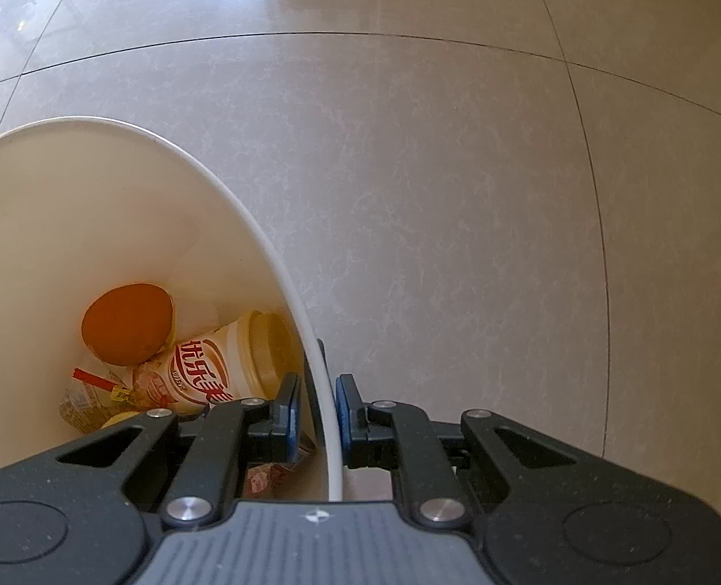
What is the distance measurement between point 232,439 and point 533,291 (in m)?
0.357

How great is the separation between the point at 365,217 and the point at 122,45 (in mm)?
429

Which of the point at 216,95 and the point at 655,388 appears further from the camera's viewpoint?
the point at 216,95

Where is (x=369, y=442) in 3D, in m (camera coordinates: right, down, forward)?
(0.002, 0.034, 0.091)

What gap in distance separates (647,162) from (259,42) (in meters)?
0.501

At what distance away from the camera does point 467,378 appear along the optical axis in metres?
0.359

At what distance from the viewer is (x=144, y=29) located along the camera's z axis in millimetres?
447

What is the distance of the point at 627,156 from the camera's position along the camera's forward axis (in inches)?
16.54

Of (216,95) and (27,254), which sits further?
(216,95)

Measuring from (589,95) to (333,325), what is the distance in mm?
428

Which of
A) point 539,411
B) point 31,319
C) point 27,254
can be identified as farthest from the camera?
point 539,411

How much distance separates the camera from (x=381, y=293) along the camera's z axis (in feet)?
1.226

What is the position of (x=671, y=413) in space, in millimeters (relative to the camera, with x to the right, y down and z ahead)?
(340, 130, 354)

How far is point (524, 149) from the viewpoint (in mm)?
414

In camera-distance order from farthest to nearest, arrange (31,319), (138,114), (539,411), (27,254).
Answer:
(138,114) > (539,411) > (31,319) > (27,254)

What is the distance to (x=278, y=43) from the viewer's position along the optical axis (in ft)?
1.439

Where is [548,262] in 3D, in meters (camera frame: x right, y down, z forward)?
(0.185, -0.029, 0.386)

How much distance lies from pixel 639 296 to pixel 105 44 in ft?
2.461

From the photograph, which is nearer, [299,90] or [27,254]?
[27,254]

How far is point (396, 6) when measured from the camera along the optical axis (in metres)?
0.457

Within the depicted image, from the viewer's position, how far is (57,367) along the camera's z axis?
0.220 m

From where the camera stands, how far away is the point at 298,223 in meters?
0.387

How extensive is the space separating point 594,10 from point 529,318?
0.520 meters
